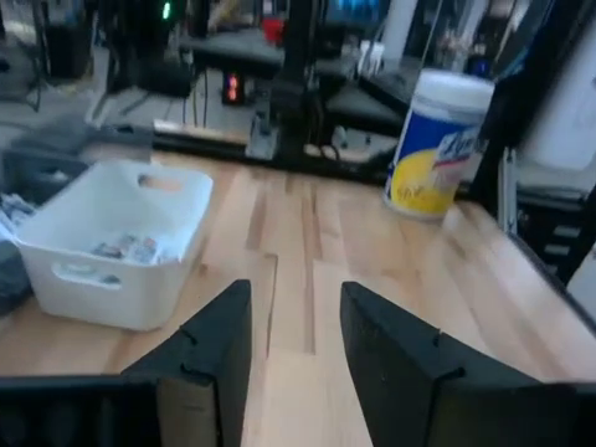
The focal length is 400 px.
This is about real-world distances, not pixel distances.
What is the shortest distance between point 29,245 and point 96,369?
0.12m

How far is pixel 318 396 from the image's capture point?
366mm

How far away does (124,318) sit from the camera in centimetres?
34.1

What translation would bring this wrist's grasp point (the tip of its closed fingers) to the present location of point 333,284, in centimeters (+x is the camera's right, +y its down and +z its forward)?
(4.4, 6.0, 41.7)

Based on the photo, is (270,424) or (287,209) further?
(287,209)

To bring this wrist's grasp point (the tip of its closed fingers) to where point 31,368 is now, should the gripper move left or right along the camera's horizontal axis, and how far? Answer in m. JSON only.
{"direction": "left", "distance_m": 0.228}

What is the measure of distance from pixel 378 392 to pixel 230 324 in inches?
1.29

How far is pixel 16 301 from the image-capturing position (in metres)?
0.36

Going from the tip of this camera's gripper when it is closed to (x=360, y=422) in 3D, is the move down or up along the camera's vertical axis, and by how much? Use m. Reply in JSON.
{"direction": "down", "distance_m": 0.152}

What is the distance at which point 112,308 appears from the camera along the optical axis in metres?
0.33

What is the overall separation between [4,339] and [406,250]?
53.6cm

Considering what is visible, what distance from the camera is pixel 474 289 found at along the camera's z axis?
581mm

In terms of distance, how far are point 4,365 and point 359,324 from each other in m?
0.36

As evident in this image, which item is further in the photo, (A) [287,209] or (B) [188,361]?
(A) [287,209]

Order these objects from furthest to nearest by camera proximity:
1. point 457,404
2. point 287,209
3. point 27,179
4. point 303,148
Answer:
point 303,148, point 287,209, point 27,179, point 457,404

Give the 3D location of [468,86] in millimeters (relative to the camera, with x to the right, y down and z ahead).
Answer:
(231, -187, 570)

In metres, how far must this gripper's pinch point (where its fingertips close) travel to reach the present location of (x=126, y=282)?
0.25

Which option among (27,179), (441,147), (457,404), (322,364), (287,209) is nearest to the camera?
(457,404)

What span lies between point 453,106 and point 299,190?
0.997 ft

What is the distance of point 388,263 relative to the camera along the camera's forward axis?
0.60 m

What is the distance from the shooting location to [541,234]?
2.632ft

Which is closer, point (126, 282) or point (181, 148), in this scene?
point (126, 282)

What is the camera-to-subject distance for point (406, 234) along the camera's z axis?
2.288 feet

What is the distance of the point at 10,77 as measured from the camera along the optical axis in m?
2.82

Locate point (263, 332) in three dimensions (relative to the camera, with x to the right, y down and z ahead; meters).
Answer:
(-0.037, 0.116, 0.427)

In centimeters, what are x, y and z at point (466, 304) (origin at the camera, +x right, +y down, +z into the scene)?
(21.8, 10.7, 54.4)

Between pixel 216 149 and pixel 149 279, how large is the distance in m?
0.49
